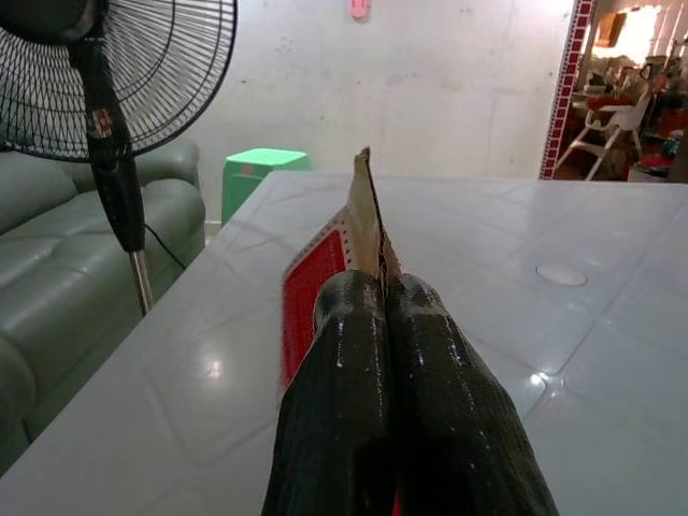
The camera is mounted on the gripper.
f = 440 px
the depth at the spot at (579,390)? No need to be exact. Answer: 28 centimetres
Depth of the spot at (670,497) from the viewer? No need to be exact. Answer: 21 centimetres
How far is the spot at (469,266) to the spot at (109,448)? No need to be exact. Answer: 35 centimetres
